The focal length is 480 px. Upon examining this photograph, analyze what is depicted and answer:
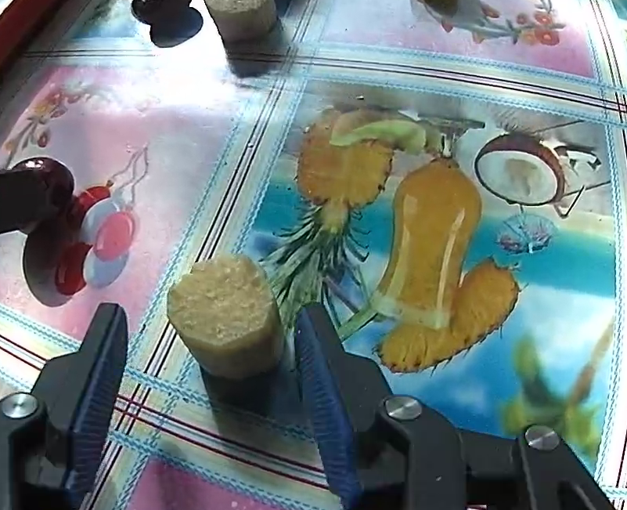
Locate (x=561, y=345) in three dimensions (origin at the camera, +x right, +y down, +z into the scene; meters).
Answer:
(0.074, 0.028, 0.127)

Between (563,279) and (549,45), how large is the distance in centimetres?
10.8

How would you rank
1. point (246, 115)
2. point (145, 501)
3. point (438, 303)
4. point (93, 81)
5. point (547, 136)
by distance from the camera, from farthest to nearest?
1. point (93, 81)
2. point (246, 115)
3. point (547, 136)
4. point (438, 303)
5. point (145, 501)

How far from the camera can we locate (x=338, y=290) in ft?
0.470

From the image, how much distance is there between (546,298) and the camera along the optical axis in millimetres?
134

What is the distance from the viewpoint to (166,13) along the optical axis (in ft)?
0.681

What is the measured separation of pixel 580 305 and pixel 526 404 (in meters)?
0.035

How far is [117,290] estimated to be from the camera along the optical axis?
0.150 metres

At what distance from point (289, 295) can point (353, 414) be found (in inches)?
2.54

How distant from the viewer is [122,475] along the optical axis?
120mm

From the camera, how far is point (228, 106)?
0.183m

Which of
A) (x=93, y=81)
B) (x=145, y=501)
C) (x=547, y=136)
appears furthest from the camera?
(x=93, y=81)

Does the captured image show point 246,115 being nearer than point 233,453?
No

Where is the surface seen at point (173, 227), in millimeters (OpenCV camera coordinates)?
(-48, -9, 159)

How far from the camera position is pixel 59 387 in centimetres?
7.5

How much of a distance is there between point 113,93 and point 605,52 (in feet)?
0.744

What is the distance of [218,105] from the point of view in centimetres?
18.3

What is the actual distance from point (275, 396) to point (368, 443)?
5.5cm

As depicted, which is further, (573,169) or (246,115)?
(246,115)

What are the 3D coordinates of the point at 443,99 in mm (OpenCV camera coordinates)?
(51, -57, 172)

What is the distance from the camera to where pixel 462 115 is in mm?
167

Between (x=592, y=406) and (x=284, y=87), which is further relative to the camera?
(x=284, y=87)

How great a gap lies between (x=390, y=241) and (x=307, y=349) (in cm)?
5.1
